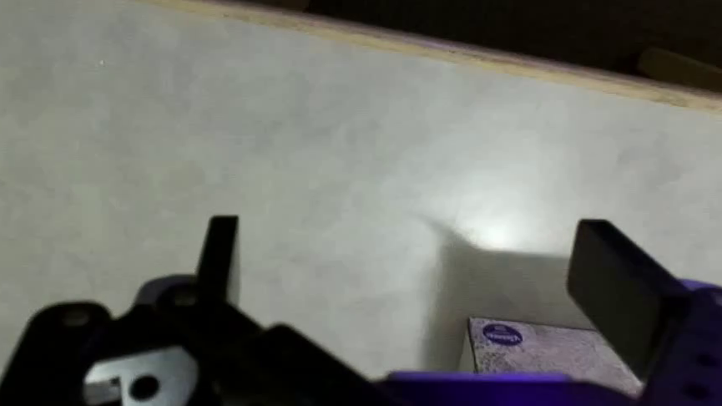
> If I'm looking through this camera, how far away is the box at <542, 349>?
The box at <542, 349> sits about 50.0 cm away.
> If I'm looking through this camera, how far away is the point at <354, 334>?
The point at <354, 334> sits about 55.0 cm away.
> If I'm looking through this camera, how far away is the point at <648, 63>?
The point at <648, 63> sits about 115.3 cm away.
